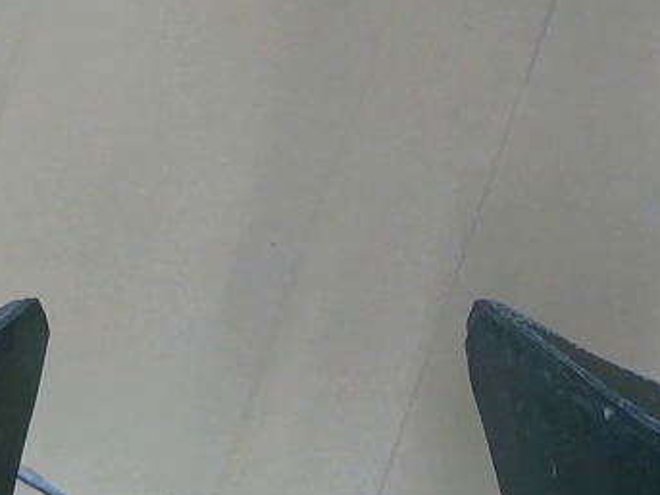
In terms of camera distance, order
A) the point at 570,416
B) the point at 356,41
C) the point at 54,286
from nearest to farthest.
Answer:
1. the point at 570,416
2. the point at 356,41
3. the point at 54,286

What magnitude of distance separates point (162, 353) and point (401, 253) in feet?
0.34

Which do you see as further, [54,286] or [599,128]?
[54,286]

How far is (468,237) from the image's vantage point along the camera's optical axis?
0.897ft

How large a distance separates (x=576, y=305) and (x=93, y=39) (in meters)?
0.24

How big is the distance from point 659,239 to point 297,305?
126 mm

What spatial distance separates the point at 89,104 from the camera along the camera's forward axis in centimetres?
33.3

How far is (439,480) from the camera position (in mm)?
262

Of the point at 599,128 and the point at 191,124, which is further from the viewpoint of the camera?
the point at 191,124

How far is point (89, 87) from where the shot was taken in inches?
13.18

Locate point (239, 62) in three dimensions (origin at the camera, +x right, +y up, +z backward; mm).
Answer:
(-38, 78, -314)

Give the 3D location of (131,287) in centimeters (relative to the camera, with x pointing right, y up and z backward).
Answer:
(-8.3, -1.7, -30.9)

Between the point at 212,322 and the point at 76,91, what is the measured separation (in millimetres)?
131

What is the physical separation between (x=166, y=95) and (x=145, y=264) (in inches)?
2.94

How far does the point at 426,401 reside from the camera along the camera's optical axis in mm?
267

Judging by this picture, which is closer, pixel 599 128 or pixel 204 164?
pixel 599 128

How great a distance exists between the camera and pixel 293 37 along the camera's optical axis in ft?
1.01

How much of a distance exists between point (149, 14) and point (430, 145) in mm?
146

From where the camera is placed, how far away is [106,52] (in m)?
0.34

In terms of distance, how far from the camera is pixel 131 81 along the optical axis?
32.8cm

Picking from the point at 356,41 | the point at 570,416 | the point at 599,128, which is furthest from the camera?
the point at 356,41

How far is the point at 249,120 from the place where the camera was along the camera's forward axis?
0.31 meters

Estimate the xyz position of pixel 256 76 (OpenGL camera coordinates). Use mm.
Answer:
(-31, 72, -310)
